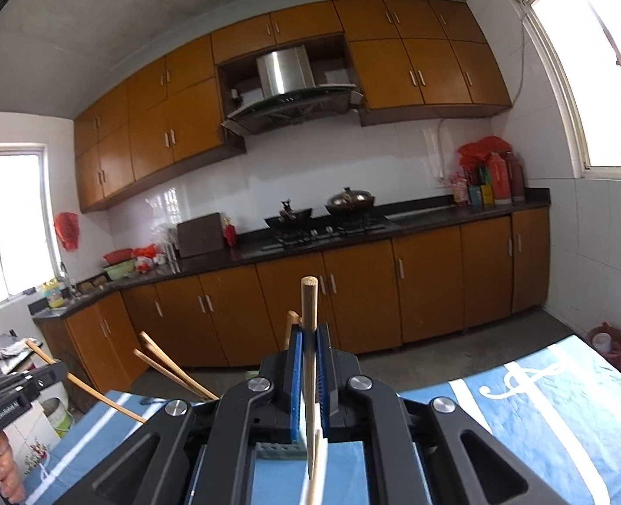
Q1. From where this photo was taken, how far away is pixel column 216, row 173?
A1. Maybe 2.00m.

Q2. Please give distance of pixel column 216, row 173 from pixel column 488, row 292.
A2. Roughly 2.14m.

Q3. how far away is pixel column 440, row 290 from the camera in this shot
A3. That's 1.42m.

